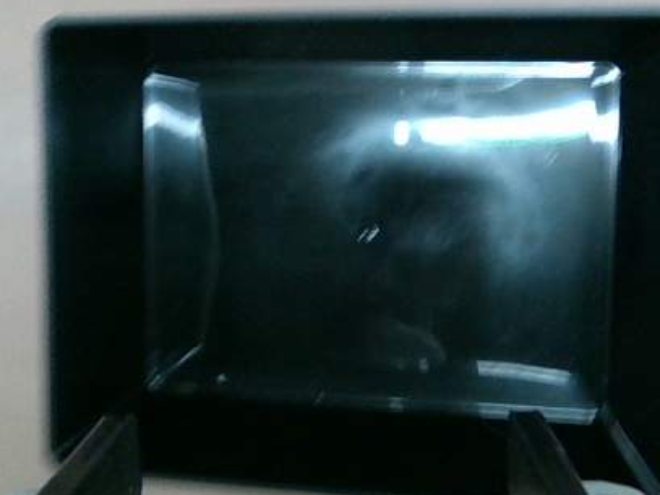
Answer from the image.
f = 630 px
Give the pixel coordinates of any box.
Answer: (86,224)
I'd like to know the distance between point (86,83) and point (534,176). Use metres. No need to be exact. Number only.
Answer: 0.27
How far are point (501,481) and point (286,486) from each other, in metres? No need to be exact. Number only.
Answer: 0.12
